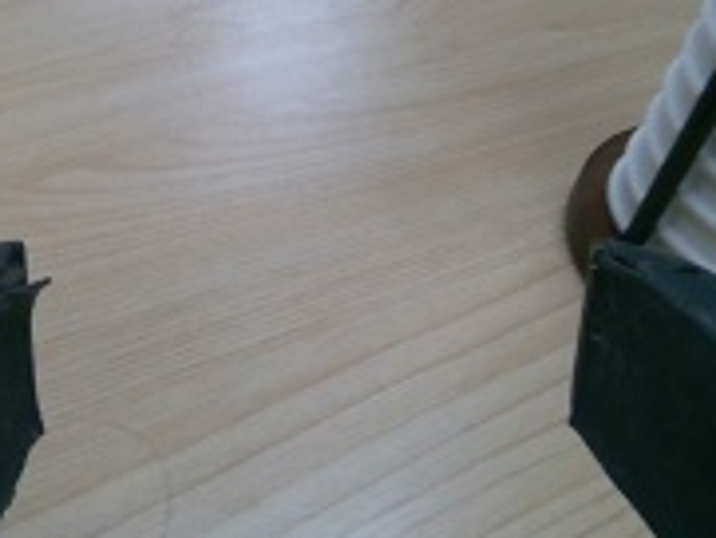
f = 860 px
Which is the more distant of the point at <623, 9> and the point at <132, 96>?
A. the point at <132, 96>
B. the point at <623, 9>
B. the point at <623, 9>
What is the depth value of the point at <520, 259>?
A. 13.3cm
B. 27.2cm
B. 27.2cm
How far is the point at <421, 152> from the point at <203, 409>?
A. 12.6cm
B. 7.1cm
A. 12.6cm
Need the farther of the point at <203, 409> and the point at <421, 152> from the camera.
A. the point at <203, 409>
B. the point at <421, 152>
B. the point at <421, 152>
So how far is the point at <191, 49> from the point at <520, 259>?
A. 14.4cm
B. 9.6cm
A. 14.4cm
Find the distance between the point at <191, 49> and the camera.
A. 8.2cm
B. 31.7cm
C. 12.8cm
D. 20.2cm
B. 31.7cm
